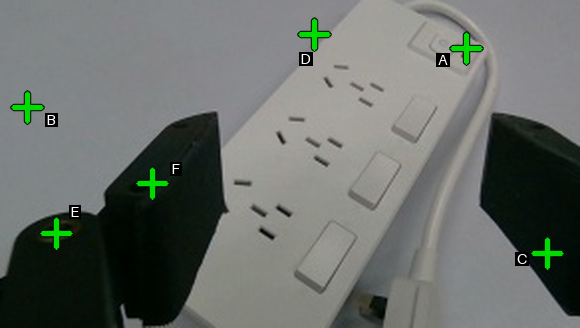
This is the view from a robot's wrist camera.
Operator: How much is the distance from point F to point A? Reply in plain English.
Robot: The straight-line distance between point F and point A is 22.2cm.
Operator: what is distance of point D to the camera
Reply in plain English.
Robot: The range from the camera to point D is 28.0cm.
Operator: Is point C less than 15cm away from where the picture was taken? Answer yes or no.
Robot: Yes.
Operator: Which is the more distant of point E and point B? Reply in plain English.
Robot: For point E versus point B, the deeper object is point B.
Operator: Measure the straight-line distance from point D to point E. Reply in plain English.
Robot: The straight-line distance between point D and point E is 23.4cm.
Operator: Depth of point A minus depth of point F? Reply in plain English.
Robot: Along the viewing axis, point A lies beyond point F by 16.8cm.
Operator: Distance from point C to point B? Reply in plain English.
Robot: The segment joining point B and point C has a length of 25.9cm.
